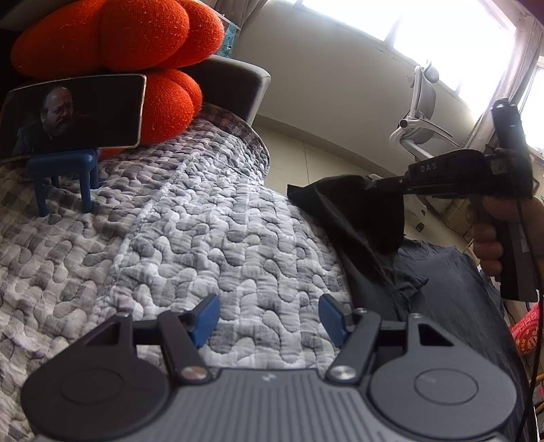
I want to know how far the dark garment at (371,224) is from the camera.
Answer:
Somewhere near 11.4 inches.
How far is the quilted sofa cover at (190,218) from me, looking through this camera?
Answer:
Maybe 8.8 inches.
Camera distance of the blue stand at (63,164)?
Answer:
About 6.4 inches from the camera.
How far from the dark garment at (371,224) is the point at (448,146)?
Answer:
It's about 88.3 inches.
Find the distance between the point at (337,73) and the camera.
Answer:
It's roughly 63.2 inches from the lens.
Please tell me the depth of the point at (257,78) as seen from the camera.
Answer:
That's 17.6 inches.
